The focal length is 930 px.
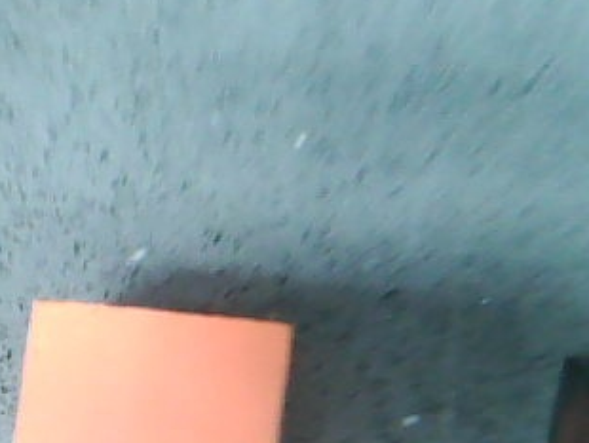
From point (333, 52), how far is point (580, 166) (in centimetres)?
8.0

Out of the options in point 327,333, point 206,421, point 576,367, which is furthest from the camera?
point 327,333

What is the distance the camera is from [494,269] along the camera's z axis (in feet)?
0.900

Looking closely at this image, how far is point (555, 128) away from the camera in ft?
0.926

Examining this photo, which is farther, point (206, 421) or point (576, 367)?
point (206, 421)

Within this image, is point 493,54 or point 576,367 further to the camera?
point 493,54

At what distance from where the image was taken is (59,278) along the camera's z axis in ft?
0.888

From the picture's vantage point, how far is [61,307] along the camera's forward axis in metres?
0.208

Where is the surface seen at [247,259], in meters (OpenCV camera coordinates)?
(-0.014, 0.011, 0.273)

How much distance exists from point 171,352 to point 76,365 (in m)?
0.021

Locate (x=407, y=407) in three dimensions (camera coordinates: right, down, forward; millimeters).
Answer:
(31, 52, 267)

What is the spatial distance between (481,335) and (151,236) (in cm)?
9.9

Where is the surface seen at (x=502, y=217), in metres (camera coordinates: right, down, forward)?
(0.060, -0.001, 0.277)

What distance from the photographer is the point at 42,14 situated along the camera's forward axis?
0.285 meters

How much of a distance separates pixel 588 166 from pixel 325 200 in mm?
77

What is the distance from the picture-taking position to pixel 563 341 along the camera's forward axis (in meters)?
0.271

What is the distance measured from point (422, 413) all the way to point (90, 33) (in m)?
0.150

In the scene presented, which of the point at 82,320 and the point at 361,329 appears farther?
the point at 361,329

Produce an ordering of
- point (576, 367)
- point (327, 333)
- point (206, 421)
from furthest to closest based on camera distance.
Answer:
point (327, 333)
point (206, 421)
point (576, 367)

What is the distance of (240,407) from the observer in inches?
8.09

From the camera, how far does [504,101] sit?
0.283 m

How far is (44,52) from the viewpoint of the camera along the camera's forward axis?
11.12 inches

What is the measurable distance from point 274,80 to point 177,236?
2.20 inches
